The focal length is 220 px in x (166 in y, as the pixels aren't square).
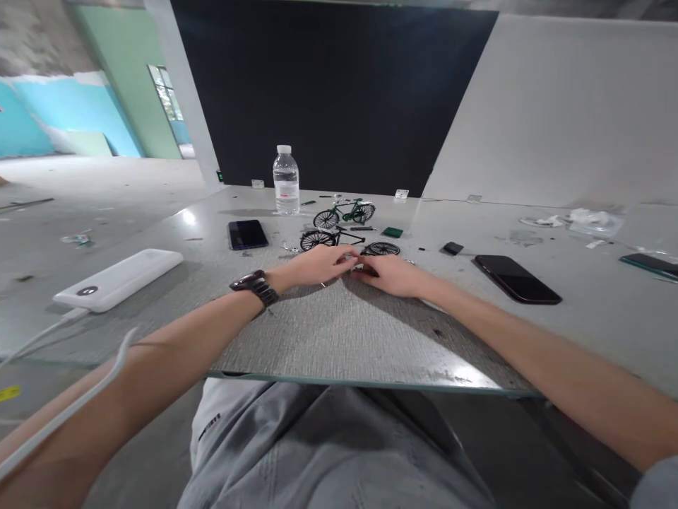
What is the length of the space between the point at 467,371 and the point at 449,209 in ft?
2.283

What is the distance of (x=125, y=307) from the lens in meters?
0.294

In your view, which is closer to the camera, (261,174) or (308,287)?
(308,287)

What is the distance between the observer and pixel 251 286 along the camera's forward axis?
27.5 cm

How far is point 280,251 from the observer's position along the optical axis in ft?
1.475

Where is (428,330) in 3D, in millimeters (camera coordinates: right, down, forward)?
(119, 134, 302)

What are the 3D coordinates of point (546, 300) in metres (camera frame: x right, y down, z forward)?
(0.340, 0.100, 0.375)

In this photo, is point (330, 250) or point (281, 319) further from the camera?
point (330, 250)

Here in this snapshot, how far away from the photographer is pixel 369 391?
13.05 inches

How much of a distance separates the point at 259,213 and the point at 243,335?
46.4 centimetres

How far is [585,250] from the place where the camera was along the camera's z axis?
57.1 centimetres

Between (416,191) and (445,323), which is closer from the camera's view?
(445,323)

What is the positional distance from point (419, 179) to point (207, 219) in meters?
0.740

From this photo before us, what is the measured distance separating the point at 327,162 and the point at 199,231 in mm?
575

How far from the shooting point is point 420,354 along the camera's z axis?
10.62 inches

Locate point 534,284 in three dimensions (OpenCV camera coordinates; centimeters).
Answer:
(34.3, 7.0, 40.0)

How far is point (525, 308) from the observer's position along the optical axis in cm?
35.8

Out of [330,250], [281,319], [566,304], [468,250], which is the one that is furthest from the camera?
[468,250]

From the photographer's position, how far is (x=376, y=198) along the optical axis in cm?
85.1

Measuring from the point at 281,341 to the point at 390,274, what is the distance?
186mm

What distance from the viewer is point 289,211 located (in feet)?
2.021

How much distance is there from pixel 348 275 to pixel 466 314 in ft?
0.608

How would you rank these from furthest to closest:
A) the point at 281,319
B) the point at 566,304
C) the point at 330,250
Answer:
the point at 566,304, the point at 330,250, the point at 281,319
